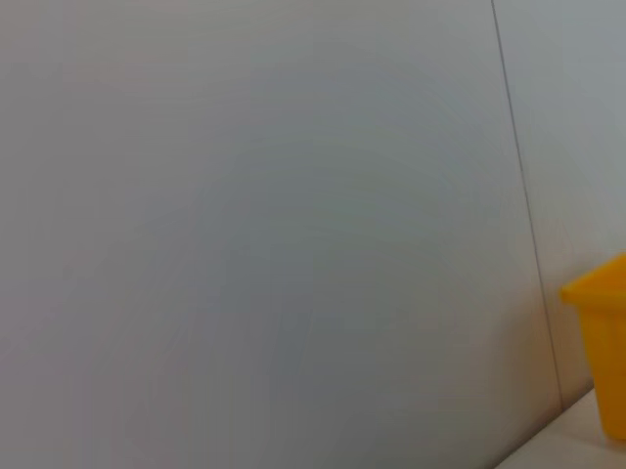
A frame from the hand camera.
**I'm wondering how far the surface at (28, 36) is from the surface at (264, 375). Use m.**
roughly 0.209 meters

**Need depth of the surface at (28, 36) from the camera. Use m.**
Depth: 0.271 meters.

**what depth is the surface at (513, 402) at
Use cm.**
Around 46.5 centimeters.

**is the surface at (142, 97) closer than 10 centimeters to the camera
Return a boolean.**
False

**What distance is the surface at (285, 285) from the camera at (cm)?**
About 34.6 centimeters from the camera.

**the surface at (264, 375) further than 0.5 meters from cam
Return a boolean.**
False

